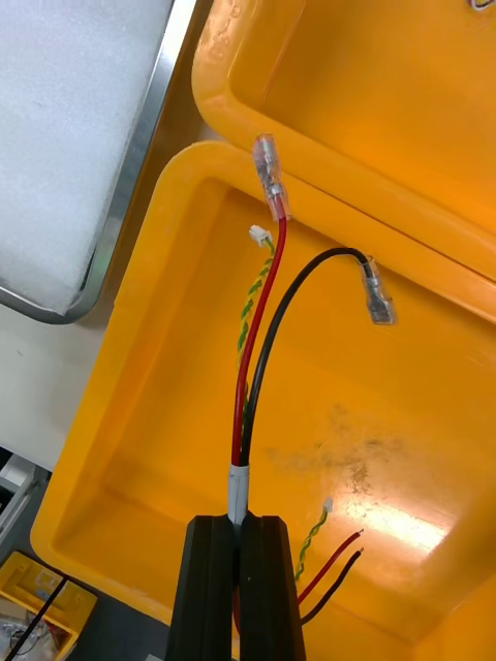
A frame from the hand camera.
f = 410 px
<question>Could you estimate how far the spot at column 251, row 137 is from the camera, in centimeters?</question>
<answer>16.6 centimeters</answer>
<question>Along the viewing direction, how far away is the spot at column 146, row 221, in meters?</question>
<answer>0.186 meters</answer>
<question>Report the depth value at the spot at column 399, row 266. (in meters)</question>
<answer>0.174 meters</answer>
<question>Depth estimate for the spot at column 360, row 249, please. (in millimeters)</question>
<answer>174 millimeters</answer>
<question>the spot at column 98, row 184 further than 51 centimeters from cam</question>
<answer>No</answer>
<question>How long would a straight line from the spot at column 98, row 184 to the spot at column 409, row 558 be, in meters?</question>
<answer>0.347 meters</answer>
